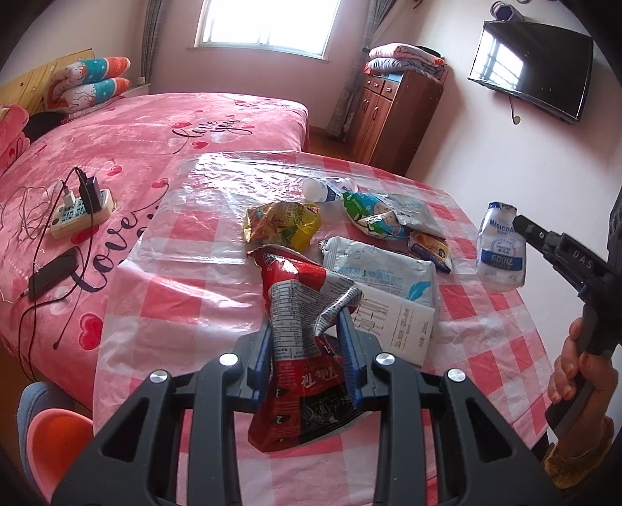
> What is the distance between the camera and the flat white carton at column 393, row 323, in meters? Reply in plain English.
The z-distance from the camera to the flat white carton at column 393, row 323 is 0.179 meters.
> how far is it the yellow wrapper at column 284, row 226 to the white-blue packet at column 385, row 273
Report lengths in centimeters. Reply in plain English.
The distance of the yellow wrapper at column 284, row 226 from the white-blue packet at column 385, row 273 is about 12.1 centimeters.
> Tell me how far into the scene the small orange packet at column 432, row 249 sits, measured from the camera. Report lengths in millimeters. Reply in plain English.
The distance from the camera to the small orange packet at column 432, row 249 is 323 millimeters.
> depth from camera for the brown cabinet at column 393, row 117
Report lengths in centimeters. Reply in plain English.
The depth of the brown cabinet at column 393, row 117 is 131.4 centimeters.
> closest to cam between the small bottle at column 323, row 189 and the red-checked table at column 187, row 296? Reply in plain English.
Looking at the small bottle at column 323, row 189 and the red-checked table at column 187, row 296, what sits nearer the lens is the red-checked table.
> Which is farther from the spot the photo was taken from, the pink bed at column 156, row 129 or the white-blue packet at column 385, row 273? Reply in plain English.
Comparing how far the pink bed at column 156, row 129 and the white-blue packet at column 385, row 273 are from the camera, the farther is the pink bed.
